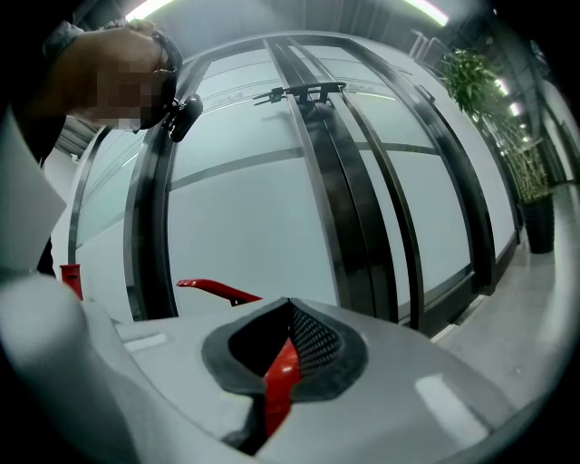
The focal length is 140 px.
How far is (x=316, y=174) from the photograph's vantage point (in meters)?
0.356

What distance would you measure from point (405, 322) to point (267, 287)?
0.510 m

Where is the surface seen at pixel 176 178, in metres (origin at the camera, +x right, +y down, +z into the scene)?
(-0.497, -0.223, 0.461)

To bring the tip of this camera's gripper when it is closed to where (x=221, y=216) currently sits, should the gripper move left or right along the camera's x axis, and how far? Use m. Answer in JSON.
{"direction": "left", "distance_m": 0.231}

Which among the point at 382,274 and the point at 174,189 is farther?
the point at 174,189

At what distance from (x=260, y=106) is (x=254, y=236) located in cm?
63.3

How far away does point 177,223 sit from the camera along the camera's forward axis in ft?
1.406

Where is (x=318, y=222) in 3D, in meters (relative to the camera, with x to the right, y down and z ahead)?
(0.082, -0.026, 0.421)

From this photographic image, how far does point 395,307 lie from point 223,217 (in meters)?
0.669

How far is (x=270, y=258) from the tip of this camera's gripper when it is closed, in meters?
0.307

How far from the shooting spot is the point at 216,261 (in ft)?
1.329

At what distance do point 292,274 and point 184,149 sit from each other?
0.724 metres

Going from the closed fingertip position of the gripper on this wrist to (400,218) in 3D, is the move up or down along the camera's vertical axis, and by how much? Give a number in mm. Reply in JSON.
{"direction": "up", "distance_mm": 89}

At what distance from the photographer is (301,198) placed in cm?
43.5

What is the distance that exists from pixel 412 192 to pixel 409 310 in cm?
46.1

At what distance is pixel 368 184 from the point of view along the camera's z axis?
0.440 m

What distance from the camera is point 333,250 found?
1.062 feet

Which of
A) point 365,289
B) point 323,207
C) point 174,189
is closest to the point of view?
point 323,207

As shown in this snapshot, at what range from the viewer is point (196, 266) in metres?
0.402

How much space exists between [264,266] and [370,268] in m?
0.335

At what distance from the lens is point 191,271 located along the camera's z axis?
0.400m

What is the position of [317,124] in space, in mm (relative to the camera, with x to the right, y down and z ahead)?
(106, -448, 486)

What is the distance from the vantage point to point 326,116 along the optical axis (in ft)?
1.621

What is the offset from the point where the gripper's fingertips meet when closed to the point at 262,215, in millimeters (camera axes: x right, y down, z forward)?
(-89, -103, 321)

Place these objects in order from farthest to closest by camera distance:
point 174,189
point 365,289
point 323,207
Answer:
point 174,189 > point 365,289 > point 323,207

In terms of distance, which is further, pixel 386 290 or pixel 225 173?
pixel 225 173

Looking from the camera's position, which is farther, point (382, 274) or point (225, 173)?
point (225, 173)
